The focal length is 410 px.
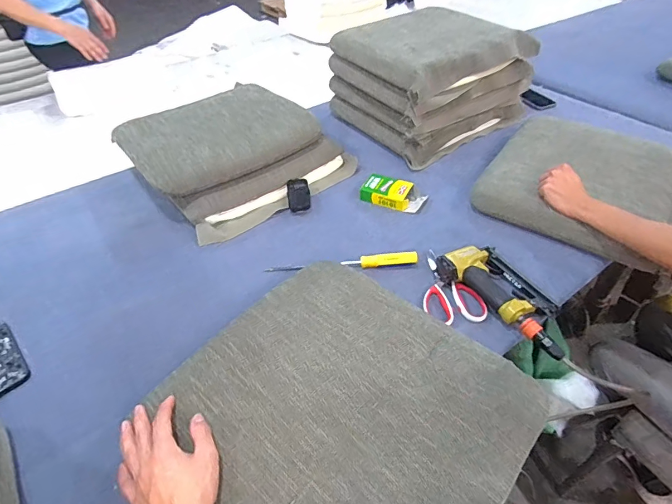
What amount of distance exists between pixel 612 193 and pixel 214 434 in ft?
2.935

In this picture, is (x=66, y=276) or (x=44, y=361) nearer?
(x=44, y=361)

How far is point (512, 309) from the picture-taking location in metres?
0.690

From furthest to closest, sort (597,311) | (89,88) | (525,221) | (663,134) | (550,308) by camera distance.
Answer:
(89,88), (597,311), (663,134), (525,221), (550,308)

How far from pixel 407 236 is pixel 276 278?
0.291 meters

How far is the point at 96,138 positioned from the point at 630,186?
1.786 metres

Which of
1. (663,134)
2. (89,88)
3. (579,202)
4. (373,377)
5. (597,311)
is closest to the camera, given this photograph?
(373,377)

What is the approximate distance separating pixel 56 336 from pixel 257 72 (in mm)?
1643

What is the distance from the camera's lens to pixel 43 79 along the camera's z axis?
80.04 inches

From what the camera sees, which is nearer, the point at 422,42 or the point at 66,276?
the point at 66,276

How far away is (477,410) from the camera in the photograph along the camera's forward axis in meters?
0.551

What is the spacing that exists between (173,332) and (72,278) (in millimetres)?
289

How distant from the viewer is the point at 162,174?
35.53 inches

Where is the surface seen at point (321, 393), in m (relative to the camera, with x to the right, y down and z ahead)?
(-0.019, 0.194, 0.575)

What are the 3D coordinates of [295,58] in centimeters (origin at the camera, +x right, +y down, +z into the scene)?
(-20.8, -100.8, 211.2)

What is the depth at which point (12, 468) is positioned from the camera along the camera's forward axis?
58.7 centimetres

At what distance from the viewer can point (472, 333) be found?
0.708 meters

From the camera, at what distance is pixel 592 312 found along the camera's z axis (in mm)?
1469

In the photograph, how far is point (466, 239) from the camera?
2.832ft

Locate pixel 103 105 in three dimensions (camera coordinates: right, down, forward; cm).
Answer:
(-98.4, -62.5, 177.3)

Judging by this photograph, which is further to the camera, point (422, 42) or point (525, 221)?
point (422, 42)

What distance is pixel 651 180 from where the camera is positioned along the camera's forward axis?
2.923 feet

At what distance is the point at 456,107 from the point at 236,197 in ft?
2.063
